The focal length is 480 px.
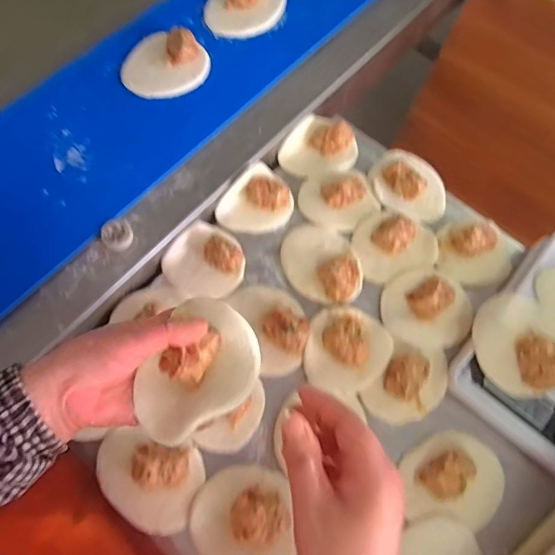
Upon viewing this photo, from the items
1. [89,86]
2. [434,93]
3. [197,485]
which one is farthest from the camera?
[434,93]

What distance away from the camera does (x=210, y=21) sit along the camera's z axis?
59.5cm

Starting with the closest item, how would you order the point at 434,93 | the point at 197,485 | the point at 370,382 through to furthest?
the point at 197,485 < the point at 370,382 < the point at 434,93

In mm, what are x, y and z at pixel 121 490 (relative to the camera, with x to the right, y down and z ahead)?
(-141, 191, 432)

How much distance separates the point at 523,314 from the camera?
49.5cm

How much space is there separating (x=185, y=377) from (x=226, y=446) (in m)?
0.16

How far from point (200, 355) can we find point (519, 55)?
2.659 ft

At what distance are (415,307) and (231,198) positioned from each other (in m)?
0.23

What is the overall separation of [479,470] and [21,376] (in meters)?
0.41

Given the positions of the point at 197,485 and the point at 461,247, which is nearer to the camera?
the point at 197,485

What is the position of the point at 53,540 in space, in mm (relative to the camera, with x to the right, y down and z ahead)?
(-204, 239, 436)

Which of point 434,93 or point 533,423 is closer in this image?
point 533,423

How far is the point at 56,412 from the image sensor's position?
31.1 centimetres

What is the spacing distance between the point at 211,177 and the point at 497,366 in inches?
13.90

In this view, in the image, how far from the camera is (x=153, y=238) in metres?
0.49

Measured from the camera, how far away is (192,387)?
33.5cm

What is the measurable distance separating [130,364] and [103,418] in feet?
0.13

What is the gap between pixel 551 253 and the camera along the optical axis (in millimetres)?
532

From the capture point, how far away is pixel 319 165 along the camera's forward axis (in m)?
0.58

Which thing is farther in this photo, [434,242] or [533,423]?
[434,242]

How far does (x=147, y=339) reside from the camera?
31.6 centimetres

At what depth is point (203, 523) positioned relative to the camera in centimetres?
43.1

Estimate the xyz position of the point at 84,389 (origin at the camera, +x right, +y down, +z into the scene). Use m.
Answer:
(-0.128, 0.074, 0.313)
